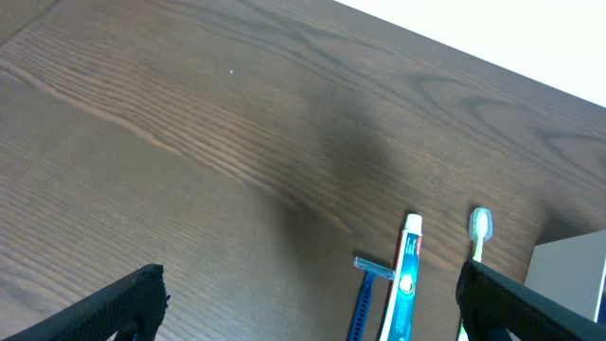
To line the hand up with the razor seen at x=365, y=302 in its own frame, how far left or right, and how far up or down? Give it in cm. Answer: 6.1 cm to the right / 18.6 cm down
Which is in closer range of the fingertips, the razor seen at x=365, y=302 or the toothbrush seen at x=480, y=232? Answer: the razor
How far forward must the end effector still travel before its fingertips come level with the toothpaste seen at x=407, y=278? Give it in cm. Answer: 16.4 cm
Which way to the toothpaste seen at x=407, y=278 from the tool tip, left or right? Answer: right
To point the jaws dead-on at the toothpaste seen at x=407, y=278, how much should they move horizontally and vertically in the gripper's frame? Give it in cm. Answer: 10.5 cm to the right / 16.5 cm down
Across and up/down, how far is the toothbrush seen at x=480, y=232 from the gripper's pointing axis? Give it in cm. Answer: 19.6 cm to the right / 14.0 cm down
